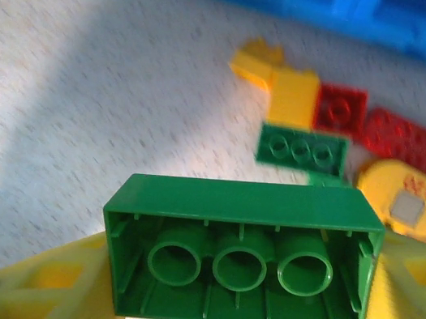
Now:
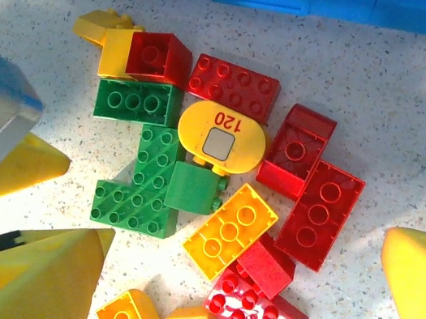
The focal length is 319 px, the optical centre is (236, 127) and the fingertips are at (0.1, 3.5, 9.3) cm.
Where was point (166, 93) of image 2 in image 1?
[340, 145]
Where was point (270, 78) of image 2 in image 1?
out of view
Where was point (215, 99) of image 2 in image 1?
[394, 157]
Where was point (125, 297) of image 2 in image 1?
out of view
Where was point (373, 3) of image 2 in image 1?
out of view
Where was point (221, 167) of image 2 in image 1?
[407, 228]
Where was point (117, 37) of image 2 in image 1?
[290, 81]
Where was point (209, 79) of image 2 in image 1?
[388, 136]
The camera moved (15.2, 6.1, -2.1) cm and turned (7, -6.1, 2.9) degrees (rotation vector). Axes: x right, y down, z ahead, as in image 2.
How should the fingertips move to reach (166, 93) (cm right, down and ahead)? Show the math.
In image 1: (340, 145)
Lens distortion: small
Without the rotation = (340, 145) rotated by (-7, 6.1, -2.9) degrees = (383, 180)
Parallax in x = 383 - 166 = 217 px
Pixels from centre = 383 - 236 = 147 px
Depth = (focal length * move right - pixels from centre * move ahead) / parallax = (319 * 15.2 - 147 * (-2.1)) / 217 = (4848.8 - (-308.7)) / 217 = 5157.5 / 217 = 23.8 cm
Right of the camera = (x - centre x) * depth / focal length = (166 - 236) * 23.8 / 319 = -5.2 cm
Down from the camera = (y - centre y) * depth / focal length = (93 - 127) * 23.8 / 319 = -2.5 cm
From the fingertips = (right, down, depth) - fingertips = (-5.2, -2.5, 23.8) - (0.1, 3.5, 9.3) = (-5.3, -6.0, 14.5) cm
Between the fingers? no
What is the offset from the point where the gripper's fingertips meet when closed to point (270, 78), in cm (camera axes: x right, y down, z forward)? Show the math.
In image 1: out of view, so can't triangulate
Depth by eye ≈ 22.3 cm
Right of the camera = (x - centre x) * depth / focal length = (270 - 236) * 22.3 / 319 = 2.4 cm
Down from the camera = (y - centre y) * depth / focal length = (78 - 127) * 22.3 / 319 = -3.4 cm
From the fingertips = (right, down, depth) - fingertips = (2.4, -3.4, 22.3) - (0.1, 3.5, 9.3) = (2.3, -6.9, 13.0) cm
Between the fingers? no
